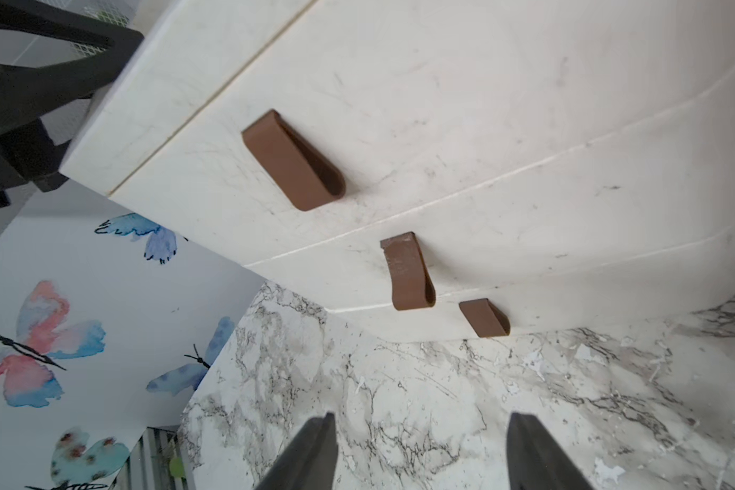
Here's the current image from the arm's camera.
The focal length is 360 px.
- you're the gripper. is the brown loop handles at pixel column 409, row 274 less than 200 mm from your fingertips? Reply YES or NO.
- YES
